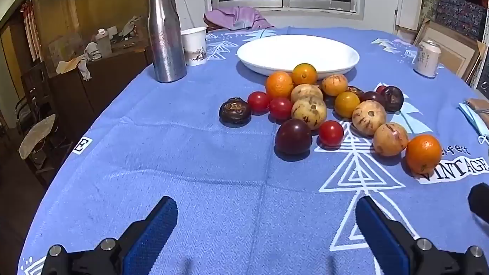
- Suppose someone at the camera is told the steel bottle located at (165,34) is leftward of the dark purple fruit located at (293,137). Were they told the truth?
- yes
- Would the lens need a shorter focus distance for the dark purple fruit located at (293,137) than for the steel bottle located at (165,34)?
- yes
- Which half of the frame is the worse place to drop a tool that must not touch the steel bottle located at (165,34), left or right?
- left
- Reading the picture as a north-up map, is the dark purple fruit located at (293,137) further south than the paper cup?
- yes
- Viewed from the camera, which direction does the dark purple fruit located at (293,137) move if it trades places with the paper cup: right or left?
- left
